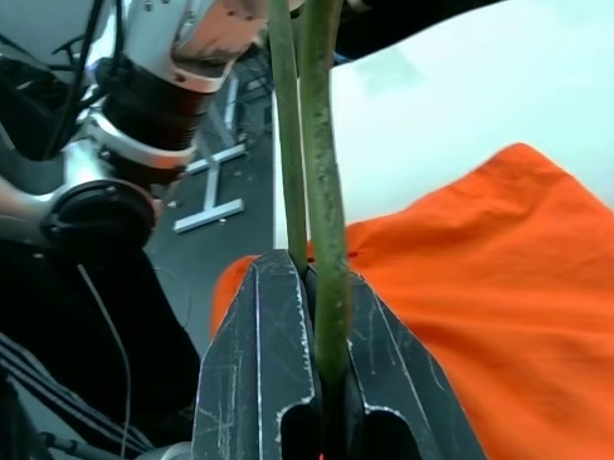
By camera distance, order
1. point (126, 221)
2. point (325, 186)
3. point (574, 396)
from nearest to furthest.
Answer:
point (325, 186) < point (574, 396) < point (126, 221)

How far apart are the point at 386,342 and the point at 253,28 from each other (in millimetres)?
213

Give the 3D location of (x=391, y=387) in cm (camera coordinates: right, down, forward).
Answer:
(1.0, 1.9, 6.1)

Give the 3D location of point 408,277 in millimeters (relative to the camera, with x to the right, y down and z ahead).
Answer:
(63, 30, 319)

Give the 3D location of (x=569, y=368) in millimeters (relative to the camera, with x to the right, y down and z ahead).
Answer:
(116, 62, 227)

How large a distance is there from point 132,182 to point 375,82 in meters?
0.34

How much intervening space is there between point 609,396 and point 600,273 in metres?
0.07

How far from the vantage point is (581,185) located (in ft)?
1.03

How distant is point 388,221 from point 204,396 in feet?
0.98

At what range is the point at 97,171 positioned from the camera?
11.39 inches

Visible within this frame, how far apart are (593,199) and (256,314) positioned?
29.0 centimetres

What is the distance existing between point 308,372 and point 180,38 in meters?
0.22

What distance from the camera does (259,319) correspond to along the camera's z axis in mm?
68

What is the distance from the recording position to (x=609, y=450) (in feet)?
0.65

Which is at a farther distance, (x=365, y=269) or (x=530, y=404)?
(x=365, y=269)

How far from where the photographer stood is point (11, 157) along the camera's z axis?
286mm

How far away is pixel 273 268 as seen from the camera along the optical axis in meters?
0.08

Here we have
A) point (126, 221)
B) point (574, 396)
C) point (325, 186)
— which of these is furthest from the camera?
point (126, 221)

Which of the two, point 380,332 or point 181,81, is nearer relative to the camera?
point 380,332

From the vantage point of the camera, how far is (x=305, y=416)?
0.190ft

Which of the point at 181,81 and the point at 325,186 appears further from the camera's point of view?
the point at 181,81

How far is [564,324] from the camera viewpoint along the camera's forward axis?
0.25 metres

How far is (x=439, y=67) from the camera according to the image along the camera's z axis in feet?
1.73
